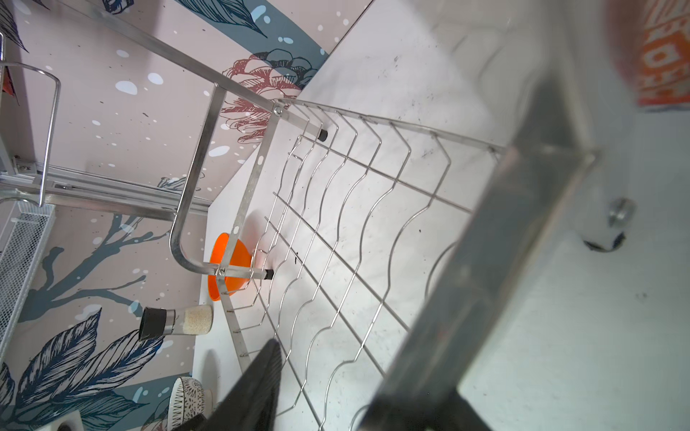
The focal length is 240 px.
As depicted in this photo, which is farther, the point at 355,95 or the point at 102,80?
the point at 102,80

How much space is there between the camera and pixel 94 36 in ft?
1.239

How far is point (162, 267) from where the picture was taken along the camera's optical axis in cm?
69.9

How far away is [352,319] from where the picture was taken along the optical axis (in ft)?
0.845

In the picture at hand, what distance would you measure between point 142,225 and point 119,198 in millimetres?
89

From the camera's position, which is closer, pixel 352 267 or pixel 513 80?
pixel 513 80

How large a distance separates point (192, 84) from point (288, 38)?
0.211 metres

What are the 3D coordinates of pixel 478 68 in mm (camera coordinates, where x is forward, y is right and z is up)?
(207, 115, 116)

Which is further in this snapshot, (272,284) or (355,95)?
(272,284)

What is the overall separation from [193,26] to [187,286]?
2.081ft

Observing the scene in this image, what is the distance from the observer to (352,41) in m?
0.356

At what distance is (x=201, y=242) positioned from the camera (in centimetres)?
79.0

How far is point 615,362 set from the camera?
0.126m

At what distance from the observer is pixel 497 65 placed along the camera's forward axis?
19.6 centimetres

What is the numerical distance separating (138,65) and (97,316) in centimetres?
55.4

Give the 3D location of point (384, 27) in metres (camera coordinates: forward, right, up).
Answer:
(0.307, 0.051, 0.219)

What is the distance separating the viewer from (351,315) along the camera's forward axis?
0.851 ft

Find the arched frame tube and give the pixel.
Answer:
(485, 261)
